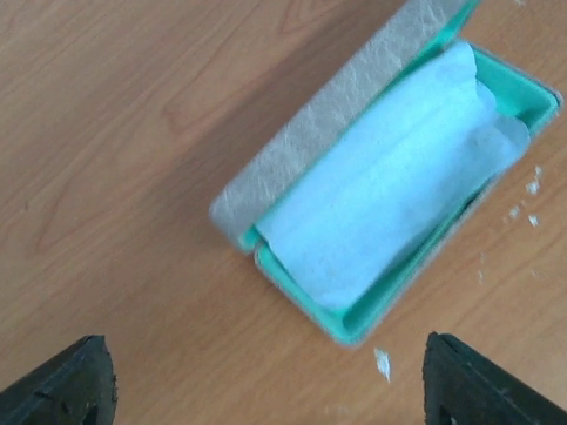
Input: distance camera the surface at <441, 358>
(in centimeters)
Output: Close to 8.7 centimeters.
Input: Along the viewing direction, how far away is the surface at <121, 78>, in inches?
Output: The depth is 11.5 inches.
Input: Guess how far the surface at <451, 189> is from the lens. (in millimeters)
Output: 229 millimeters, roughly.
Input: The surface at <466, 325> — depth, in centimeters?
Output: 21.9 centimeters, roughly.
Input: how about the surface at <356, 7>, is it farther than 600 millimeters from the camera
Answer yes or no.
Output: no
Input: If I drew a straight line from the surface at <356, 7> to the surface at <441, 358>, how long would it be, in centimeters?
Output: My estimate is 24.8 centimeters.
